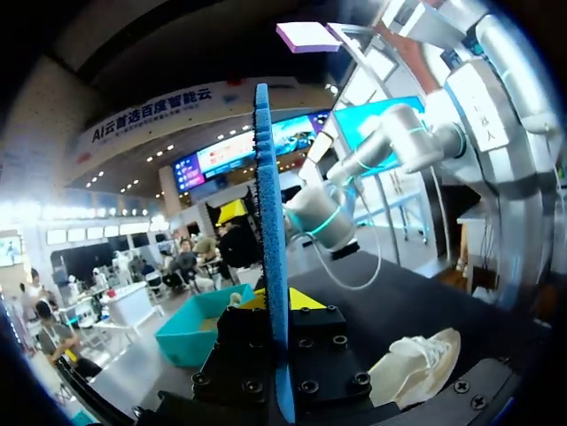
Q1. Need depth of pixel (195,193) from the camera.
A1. It's roughly 6.47 m from the lens.

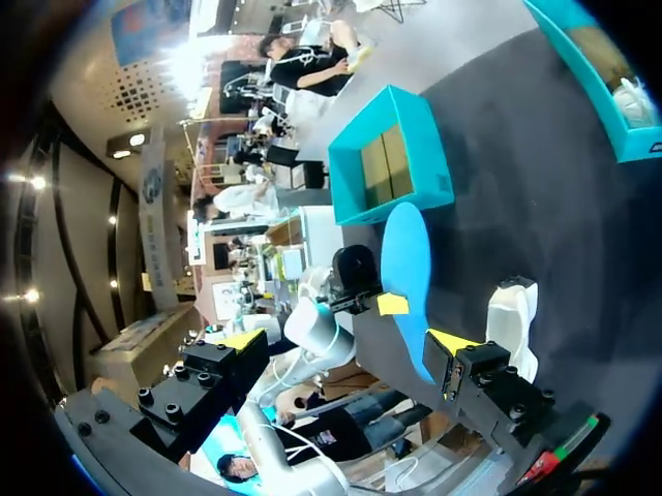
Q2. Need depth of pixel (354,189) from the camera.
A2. It's roughly 0.75 m from the lens.

